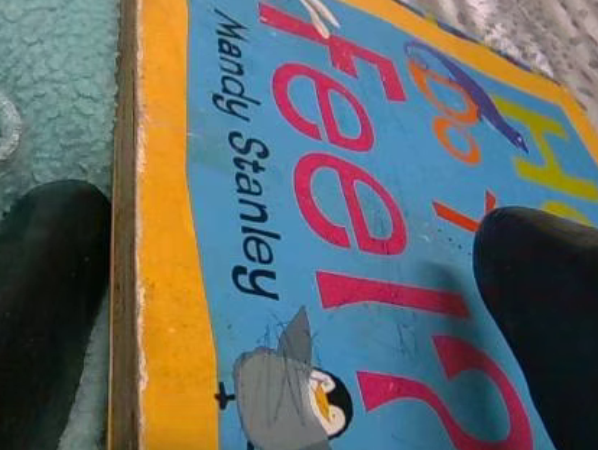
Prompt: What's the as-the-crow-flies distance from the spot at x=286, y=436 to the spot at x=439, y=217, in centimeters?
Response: 6.5 cm

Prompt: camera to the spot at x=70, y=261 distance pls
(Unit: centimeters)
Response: 7.9 cm

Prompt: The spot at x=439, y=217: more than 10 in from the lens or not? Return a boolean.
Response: false

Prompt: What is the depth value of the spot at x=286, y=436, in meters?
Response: 0.077 m

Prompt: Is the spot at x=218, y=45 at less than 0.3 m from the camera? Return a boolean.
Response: true

